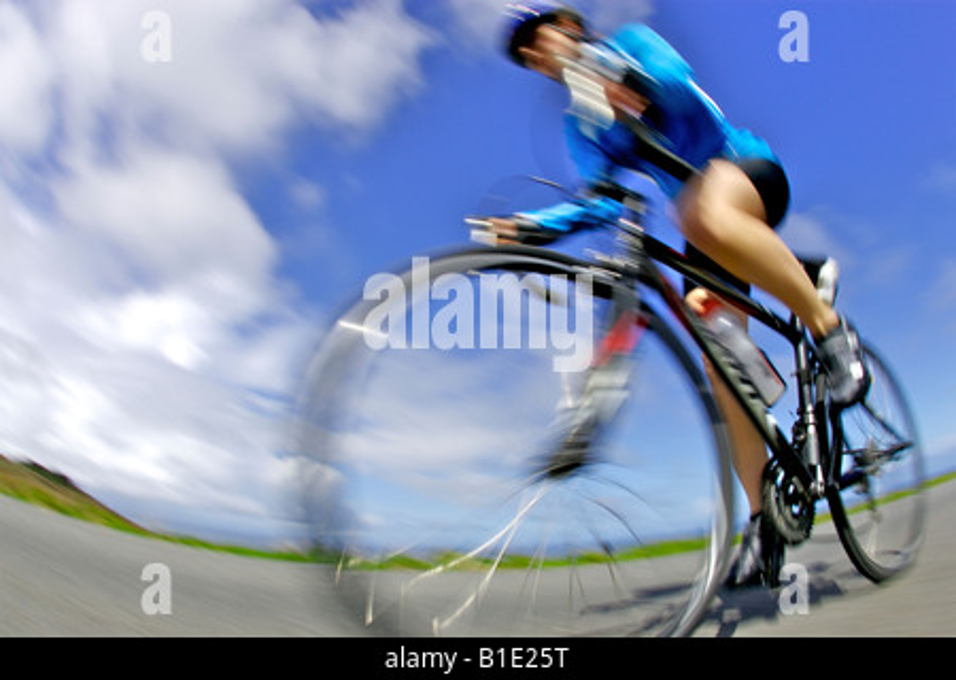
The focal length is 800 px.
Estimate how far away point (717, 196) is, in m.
1.714
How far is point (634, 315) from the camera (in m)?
1.581
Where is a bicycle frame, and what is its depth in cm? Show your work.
Pixel: (725, 368)
Opposite edges: (619, 222), (829, 477)
Apparent span = sqrt((829 - 619)^2 + (477 - 222)^2) = 330 px
Physical span ≈ 73.0 cm
Depth = focal length * physical span / apparent span = 800 * 73.0 / 330 = 177.0 cm
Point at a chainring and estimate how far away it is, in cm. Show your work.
Pixel: (787, 504)
Opposite edges: (770, 462), (801, 540)
Apparent span = sqrt((801 - 770)^2 + (540 - 462)^2) = 84 px
Physical span ≈ 19.4 cm
Depth = focal length * physical span / apparent span = 800 * 19.4 / 84 = 184.8 cm
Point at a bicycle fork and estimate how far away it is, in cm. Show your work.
Pixel: (598, 389)
Opposite edges: (557, 477), (636, 298)
Apparent span = sqrt((636 - 557)^2 + (477 - 298)^2) = 196 px
Physical span ≈ 37.1 cm
Depth = focal length * physical span / apparent span = 800 * 37.1 / 196 = 151.4 cm
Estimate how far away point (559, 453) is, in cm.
149.0
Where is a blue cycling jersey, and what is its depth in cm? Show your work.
Pixel: (666, 117)
Opposite edges: (536, 222), (695, 83)
Apparent span = sqrt((695 - 536)^2 + (222 - 83)^2) = 211 px
Physical span ≈ 44.8 cm
Depth = focal length * physical span / apparent span = 800 * 44.8 / 211 = 169.9 cm
